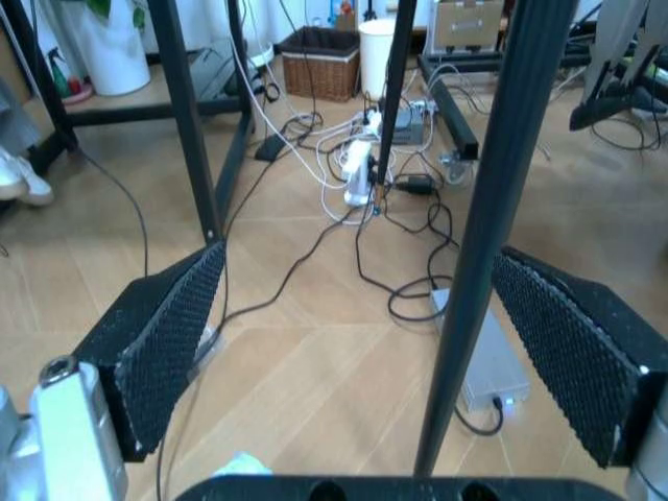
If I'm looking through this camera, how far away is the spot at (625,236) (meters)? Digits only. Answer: 1.1
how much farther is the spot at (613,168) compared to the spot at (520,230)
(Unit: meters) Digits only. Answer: 0.2
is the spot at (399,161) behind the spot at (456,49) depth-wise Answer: nope
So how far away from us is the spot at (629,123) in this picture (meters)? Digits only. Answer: 1.6
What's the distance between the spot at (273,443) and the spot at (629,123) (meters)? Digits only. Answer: 1.9
